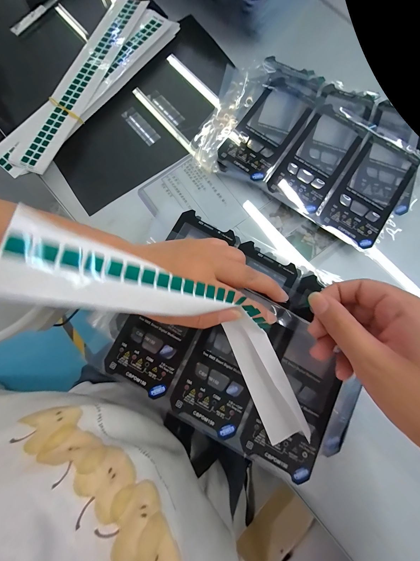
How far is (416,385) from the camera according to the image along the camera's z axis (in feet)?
0.465

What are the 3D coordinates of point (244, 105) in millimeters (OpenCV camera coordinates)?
(47, -242, 281)

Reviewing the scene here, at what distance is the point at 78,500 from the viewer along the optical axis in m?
0.185

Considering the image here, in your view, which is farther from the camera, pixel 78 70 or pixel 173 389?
pixel 78 70

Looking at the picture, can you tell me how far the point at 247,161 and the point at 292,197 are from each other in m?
0.072

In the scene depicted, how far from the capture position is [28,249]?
0.294 ft

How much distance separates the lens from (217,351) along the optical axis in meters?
0.241

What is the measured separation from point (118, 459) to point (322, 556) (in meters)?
0.781

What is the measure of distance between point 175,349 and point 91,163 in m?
0.297

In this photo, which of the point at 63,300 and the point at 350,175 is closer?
the point at 63,300

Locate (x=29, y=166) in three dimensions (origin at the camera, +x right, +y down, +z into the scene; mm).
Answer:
(-230, -146, 262)

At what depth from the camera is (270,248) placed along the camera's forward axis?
0.840 feet

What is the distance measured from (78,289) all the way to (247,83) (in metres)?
0.346

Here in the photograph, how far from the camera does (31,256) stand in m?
0.091

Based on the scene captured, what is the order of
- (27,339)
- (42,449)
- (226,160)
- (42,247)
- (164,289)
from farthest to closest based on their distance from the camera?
(27,339) > (226,160) > (42,449) > (164,289) > (42,247)

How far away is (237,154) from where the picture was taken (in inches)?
10.57

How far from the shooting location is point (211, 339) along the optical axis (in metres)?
0.242

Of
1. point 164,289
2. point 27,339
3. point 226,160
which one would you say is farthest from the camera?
point 27,339

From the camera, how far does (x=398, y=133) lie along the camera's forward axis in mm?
275

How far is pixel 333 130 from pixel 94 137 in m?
0.331

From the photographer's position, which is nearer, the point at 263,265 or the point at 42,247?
the point at 42,247

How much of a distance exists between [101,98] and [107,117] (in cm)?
2.4

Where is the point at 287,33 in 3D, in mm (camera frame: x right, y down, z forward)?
(117, -376, 298)
